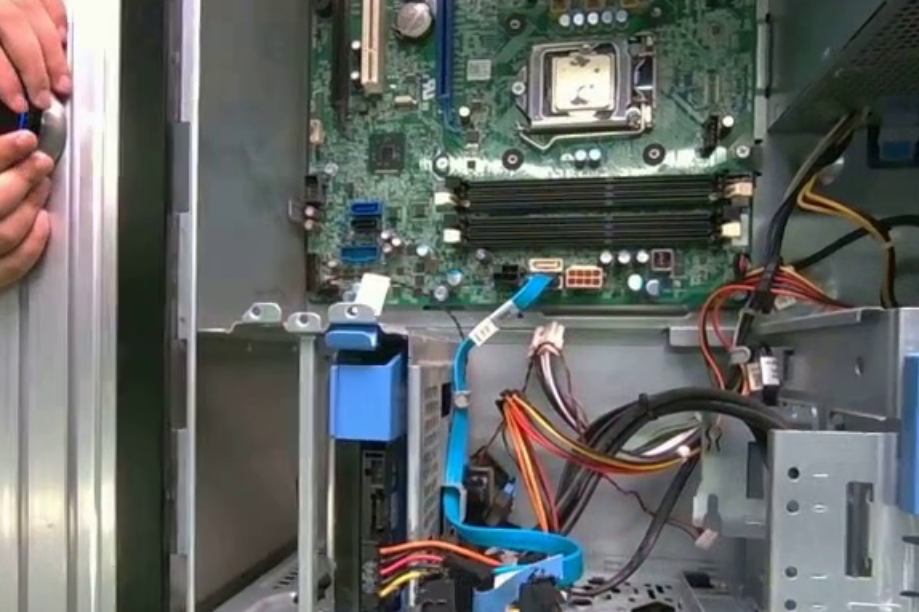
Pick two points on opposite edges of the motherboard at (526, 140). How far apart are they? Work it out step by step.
Actual size ~ 24.5 cm
Edges: (309, 140), (754, 140)
Apparent size = 754 - 309 = 445 px
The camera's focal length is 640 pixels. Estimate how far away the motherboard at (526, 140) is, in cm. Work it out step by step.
Depth = focal length * actual size / apparent size = 640 * 24.5 / 445 = 35.2 cm
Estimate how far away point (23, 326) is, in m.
0.439
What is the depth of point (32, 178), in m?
0.409
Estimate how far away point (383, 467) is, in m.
0.227
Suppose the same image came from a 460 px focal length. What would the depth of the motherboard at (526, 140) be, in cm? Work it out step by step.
Depth = focal length * actual size / apparent size = 460 * 24.5 / 445 = 25.3 cm
